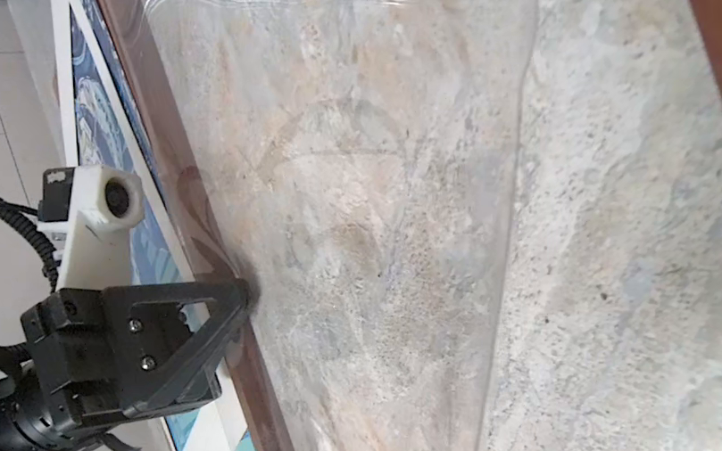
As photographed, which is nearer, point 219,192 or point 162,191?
point 219,192

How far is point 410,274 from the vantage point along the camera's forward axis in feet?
0.702

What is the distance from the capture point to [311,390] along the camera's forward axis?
31.1 cm

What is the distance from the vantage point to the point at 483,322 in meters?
0.185

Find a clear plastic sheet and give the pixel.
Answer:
(353, 135)

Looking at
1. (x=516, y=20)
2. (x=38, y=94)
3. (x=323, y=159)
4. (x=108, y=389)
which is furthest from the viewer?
(x=38, y=94)

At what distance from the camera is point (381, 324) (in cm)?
23.7

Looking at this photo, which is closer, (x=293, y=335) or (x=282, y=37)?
(x=282, y=37)

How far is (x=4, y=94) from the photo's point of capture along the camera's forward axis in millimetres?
893

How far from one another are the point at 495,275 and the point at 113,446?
290 millimetres

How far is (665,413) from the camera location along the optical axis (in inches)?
5.15

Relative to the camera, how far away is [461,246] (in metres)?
0.187

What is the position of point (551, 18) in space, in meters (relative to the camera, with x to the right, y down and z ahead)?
(0.045, -0.044, 0.146)

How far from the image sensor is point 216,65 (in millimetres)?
327

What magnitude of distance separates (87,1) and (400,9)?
15.06 inches

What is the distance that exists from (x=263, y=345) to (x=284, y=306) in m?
0.049

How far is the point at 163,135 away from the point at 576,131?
32.4 cm

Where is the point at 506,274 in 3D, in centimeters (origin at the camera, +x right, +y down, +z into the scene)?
(4.3, 1.4, 17.1)
